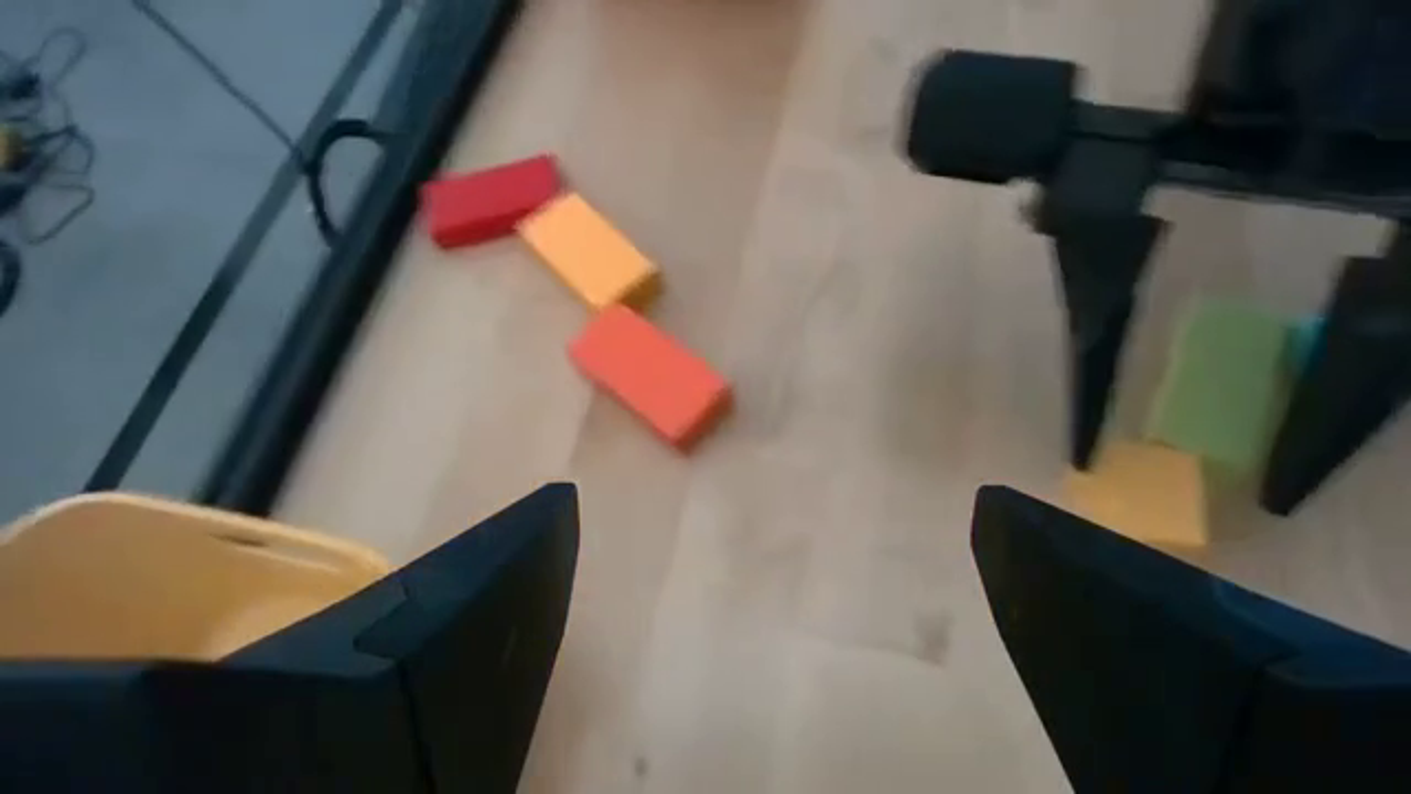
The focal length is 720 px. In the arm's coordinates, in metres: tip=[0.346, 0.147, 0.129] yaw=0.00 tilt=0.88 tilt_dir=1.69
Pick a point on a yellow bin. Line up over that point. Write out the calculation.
Yellow bin: pixel (144, 576)
Going straight down, the gripper lands at: (806, 672)
Offset right in the image ≈ -0.198 m
Offset up in the image ≈ 0.023 m
Image right, in the arm's axes = (cos(yaw), sin(yaw)) = (cos(0.00), sin(0.00)) = (1.000, 0.000)
Image up, in the arm's axes = (-sin(yaw), cos(yaw)) = (0.000, 1.000)
Move = offset right · image right + offset up · image up = -0.198 · (1.000, 0.000) + 0.023 · (0.000, 1.000) = (-0.198, 0.023) m
New position = tip + move = (0.346, 0.147) + (-0.198, 0.023) = (0.148, 0.170) m
Length of the move = √((-0.198)² + 0.023²) = 0.199 m
Lined up before the move (within 0.02 m)? 0.199 ≥ 0.02, so no
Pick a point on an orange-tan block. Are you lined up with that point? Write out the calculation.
Orange-tan block: pixel (1138, 495)
Going straight down, the gripper lands at: (806, 672)
Offset right in the image ≈ 0.099 m
Offset up in the image ≈ 0.041 m
Image right, in the arm's axes = (cos(yaw), sin(yaw)) = (cos(0.00), sin(0.00)) = (1.000, 0.000)
Image up, in the arm's axes = (-sin(yaw), cos(yaw)) = (0.000, 1.000)
Move = offset right · image right + offset up · image up = 0.099 · (1.000, 0.000) + 0.041 · (0.000, 1.000) = (0.099, 0.041) m
New position = tip + move = (0.346, 0.147) + (0.099, 0.041) = (0.445, 0.188) m
Length of the move = √(0.099² + 0.041²) = 0.107 m
Lined up (within 0.02 m)? 0.107 ≥ 0.02, so no
